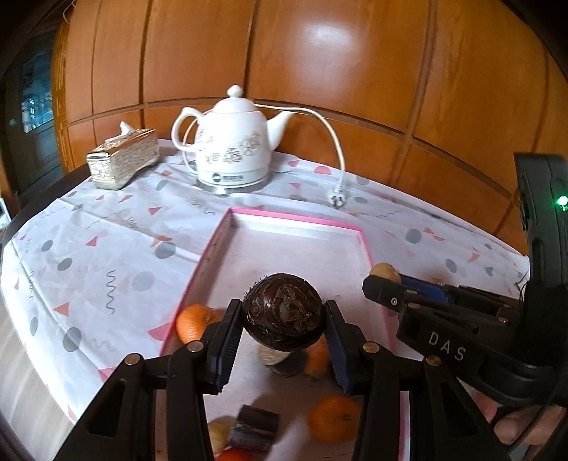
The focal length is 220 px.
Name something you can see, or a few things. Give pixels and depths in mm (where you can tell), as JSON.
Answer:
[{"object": "white kettle", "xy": [233, 142], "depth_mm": 320}, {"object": "dark brown round fruit", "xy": [283, 312], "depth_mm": 102}, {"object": "pink-rimmed tray", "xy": [227, 227], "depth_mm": 283}, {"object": "patterned cloth", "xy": [89, 241]}, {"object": "tissue box", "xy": [123, 160], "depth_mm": 354}]

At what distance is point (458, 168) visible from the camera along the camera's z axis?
0.363m

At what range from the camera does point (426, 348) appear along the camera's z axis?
0.069 m

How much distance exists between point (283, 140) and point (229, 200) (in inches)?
8.91

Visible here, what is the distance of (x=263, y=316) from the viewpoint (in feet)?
0.335

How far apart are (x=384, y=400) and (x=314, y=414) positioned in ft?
0.325

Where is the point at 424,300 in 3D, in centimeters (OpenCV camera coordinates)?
(7.7, 2.9, 9.7)

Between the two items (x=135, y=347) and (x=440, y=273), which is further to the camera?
(x=440, y=273)

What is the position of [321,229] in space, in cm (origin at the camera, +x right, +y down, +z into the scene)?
(5.4, -2.4, 29.3)

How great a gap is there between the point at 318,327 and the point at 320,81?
0.467 m

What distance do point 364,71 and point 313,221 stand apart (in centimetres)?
34.7

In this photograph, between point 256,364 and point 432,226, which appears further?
point 432,226

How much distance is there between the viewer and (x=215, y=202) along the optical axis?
1.127 feet

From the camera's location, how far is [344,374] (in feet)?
0.224

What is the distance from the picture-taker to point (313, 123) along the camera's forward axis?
42.2 centimetres

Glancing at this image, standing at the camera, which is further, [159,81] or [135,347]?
[159,81]

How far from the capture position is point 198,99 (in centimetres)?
44.6

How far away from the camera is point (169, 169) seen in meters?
0.442
